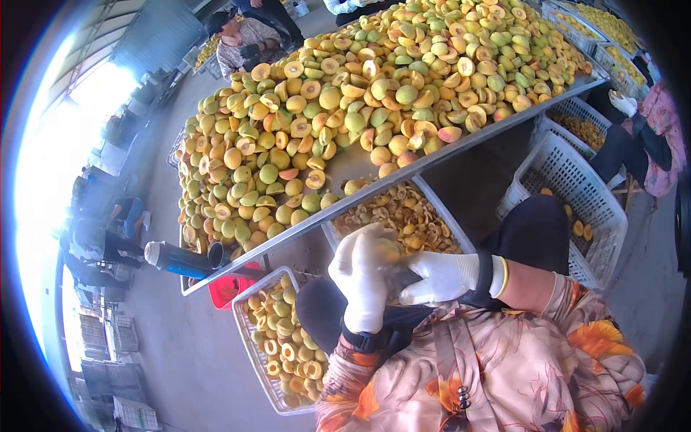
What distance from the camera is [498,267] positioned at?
0.812 feet

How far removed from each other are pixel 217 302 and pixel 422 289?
100.4 centimetres

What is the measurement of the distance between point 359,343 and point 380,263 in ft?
0.423

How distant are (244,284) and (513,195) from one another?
1085 mm

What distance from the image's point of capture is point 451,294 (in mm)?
261

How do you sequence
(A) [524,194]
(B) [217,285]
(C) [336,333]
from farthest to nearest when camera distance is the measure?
1. (B) [217,285]
2. (A) [524,194]
3. (C) [336,333]

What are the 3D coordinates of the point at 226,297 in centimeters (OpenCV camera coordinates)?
(-64.4, 36.9, 92.1)

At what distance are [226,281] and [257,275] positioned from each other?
0.645ft

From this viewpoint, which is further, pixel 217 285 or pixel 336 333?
pixel 217 285

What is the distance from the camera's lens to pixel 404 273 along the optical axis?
0.955 ft

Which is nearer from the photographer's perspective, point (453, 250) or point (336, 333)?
point (336, 333)

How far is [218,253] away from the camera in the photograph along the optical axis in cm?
64.0

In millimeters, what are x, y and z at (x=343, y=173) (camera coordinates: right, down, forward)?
(-38, -151, 668)

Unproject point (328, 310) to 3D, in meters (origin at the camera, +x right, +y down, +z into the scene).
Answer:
(-0.049, 0.155, 0.370)

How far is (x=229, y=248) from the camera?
679 mm

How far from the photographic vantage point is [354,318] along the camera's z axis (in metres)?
0.302

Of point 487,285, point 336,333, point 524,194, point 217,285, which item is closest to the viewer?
point 487,285

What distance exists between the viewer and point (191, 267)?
1.892 ft

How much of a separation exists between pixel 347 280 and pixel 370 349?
11.6 centimetres

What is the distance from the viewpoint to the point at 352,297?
11.60 inches

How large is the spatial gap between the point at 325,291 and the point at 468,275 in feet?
0.775

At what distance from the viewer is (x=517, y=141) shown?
2.541ft
